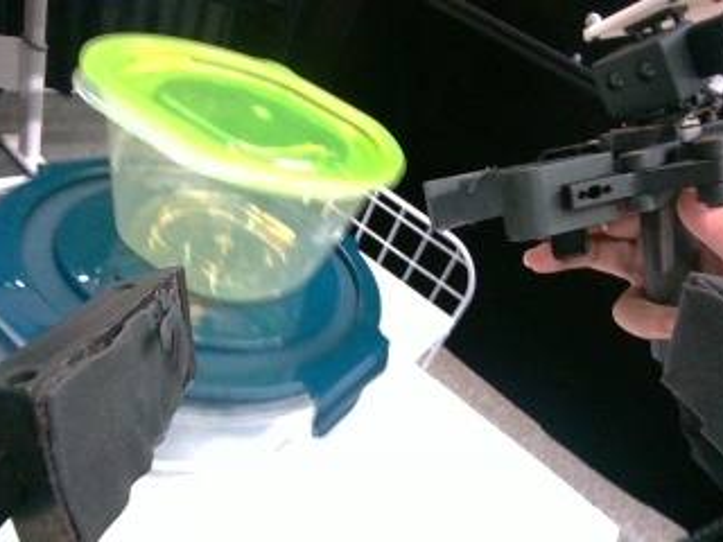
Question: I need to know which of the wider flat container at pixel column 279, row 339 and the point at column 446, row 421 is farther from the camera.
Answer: the point at column 446, row 421

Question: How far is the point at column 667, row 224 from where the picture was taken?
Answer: ~218mm

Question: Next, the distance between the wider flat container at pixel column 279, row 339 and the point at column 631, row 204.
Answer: ~131mm

